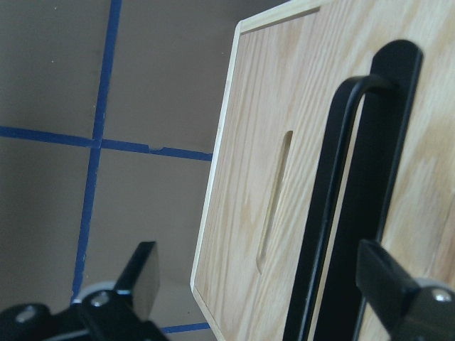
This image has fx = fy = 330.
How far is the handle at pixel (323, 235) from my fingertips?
3.5 cm
